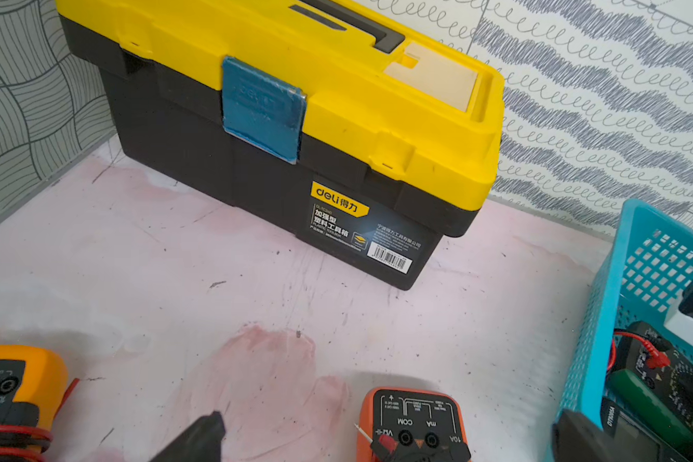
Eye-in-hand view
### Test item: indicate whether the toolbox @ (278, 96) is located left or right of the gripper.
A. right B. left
B

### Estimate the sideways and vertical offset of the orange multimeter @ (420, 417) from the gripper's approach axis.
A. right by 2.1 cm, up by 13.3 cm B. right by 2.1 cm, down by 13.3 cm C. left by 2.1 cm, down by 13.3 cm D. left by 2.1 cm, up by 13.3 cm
B

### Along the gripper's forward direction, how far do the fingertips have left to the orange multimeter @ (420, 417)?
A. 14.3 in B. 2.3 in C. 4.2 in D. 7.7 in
C

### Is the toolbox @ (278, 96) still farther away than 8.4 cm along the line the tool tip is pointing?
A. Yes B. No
A

